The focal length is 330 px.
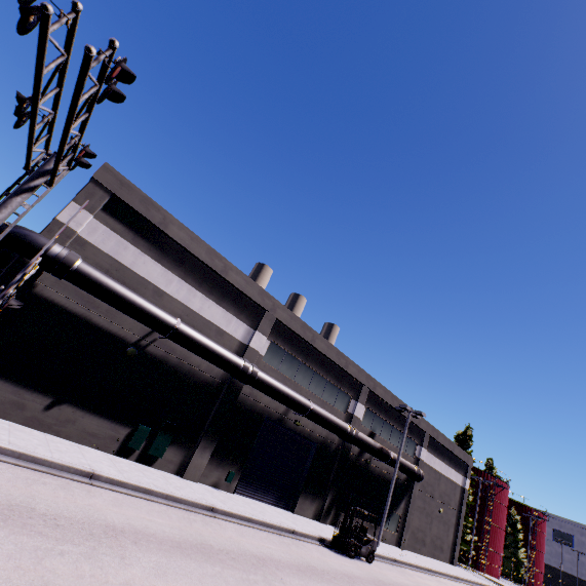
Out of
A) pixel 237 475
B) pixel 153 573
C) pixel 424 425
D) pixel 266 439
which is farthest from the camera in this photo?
pixel 424 425

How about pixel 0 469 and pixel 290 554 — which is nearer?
pixel 0 469

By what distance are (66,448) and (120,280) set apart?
282 inches

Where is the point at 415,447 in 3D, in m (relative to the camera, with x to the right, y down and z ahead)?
(11.66, 14.80, 30.54)

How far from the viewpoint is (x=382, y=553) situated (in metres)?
20.3

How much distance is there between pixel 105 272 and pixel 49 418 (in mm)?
6380

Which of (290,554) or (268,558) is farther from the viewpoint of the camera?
(290,554)

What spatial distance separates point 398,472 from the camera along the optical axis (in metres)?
28.3

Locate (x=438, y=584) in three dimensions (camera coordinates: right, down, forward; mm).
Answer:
(9295, 18579, 20199)

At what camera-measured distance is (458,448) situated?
35.3 metres

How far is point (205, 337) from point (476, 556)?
51102mm

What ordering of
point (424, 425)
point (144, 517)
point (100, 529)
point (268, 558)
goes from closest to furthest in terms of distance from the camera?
point (100, 529), point (144, 517), point (268, 558), point (424, 425)

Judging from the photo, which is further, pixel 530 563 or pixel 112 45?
pixel 530 563

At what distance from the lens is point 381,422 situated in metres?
27.6

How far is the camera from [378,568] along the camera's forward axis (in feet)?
56.2

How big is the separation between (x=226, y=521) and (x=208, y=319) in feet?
31.2

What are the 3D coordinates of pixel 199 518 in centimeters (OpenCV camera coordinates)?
(-342, 834, 1206)

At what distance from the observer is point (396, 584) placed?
1528cm

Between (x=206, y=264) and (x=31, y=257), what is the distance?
7.52m

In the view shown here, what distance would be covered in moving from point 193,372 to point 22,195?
10.3 meters

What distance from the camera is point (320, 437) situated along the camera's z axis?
2283 centimetres

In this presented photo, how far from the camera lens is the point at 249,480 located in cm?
1930

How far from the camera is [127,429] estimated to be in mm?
15294
